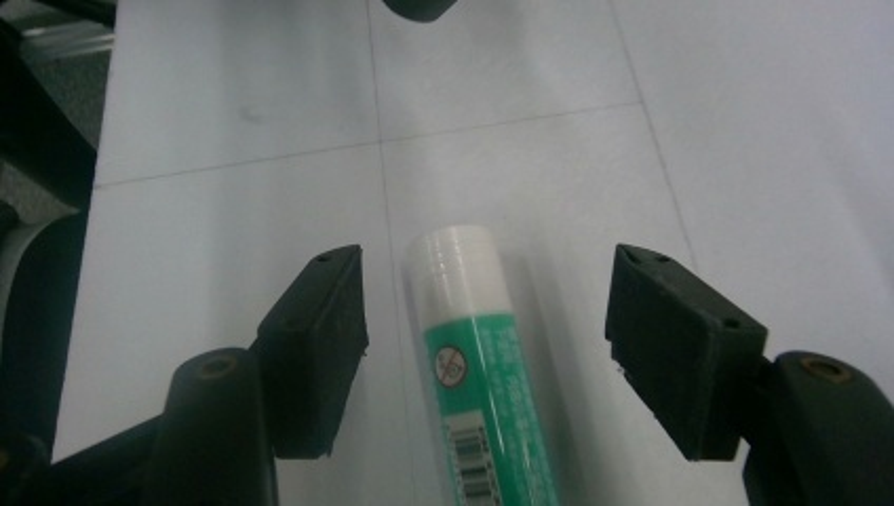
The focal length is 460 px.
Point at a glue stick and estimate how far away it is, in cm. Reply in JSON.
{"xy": [500, 473], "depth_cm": 10.3}
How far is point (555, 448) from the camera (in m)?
0.127
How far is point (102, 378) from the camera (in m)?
0.143
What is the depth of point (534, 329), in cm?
13.8
